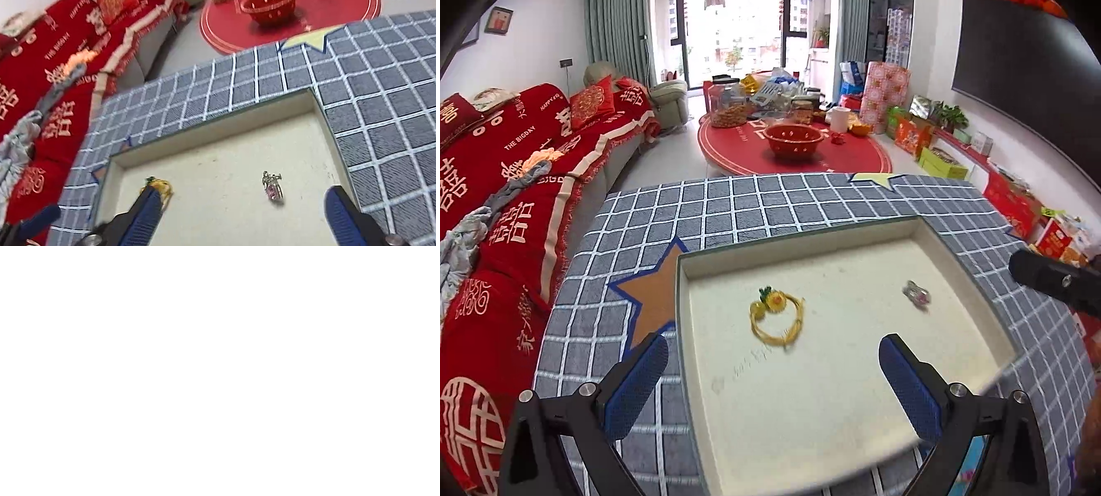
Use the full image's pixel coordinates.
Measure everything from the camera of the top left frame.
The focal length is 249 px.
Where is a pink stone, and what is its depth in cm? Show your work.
Location: (272, 186)
Opposite edges: (271, 173), (274, 203)
Size in pixels = √((274 - 271)² + (203 - 173)²) = 30 px
True size ≈ 2.8 cm
Distance = focal length × true size / size in pixels = 249 × 2.8 / 30 = 23.2 cm
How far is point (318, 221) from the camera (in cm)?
19.7
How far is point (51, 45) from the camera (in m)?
1.330
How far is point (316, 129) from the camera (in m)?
0.258
